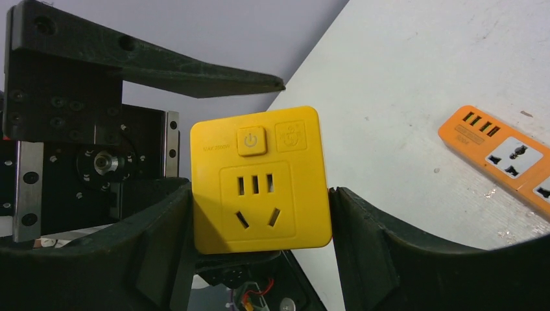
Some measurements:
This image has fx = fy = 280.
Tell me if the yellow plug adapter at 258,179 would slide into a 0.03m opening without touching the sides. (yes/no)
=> no
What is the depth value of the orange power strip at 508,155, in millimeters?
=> Its depth is about 285mm.
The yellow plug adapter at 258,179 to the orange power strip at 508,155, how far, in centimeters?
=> It comes to 30.0cm.
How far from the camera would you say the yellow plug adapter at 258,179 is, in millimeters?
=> About 117mm.
